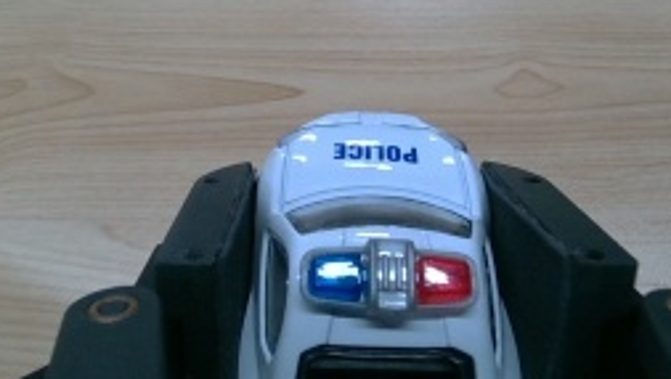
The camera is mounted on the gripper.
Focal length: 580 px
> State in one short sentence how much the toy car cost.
I can't tell from the photo how much the toy car cost.
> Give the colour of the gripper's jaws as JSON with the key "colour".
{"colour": "black"}
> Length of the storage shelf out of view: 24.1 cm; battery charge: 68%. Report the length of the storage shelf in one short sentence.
The storage shelf is 24.1 cm long.
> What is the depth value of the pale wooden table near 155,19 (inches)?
8.2
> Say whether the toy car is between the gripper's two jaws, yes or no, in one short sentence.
Yes, the toy car is between the gripper's two jaws.
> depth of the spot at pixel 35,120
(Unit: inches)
7.5
